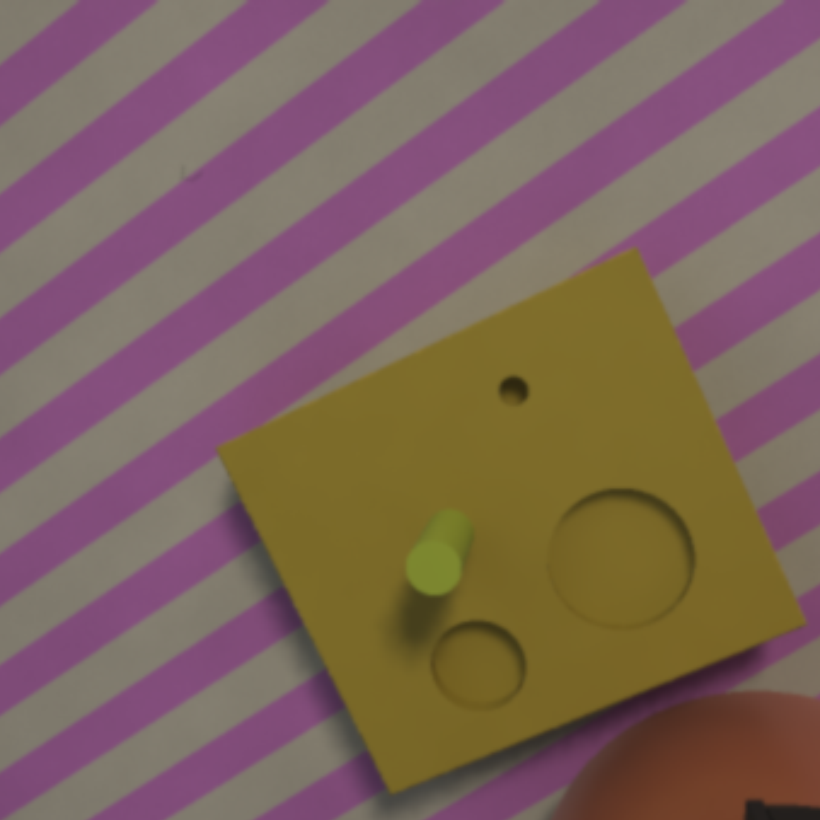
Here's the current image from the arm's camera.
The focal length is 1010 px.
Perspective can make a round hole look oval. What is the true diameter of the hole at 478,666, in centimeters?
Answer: 2 centimetres
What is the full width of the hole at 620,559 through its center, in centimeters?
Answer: 3 centimetres
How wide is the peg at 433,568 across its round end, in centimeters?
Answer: 1 centimetre
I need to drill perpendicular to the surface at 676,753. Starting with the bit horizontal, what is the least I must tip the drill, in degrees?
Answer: 5 deg
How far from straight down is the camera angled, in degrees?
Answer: 11 deg
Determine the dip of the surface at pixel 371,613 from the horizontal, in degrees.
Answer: 0 deg
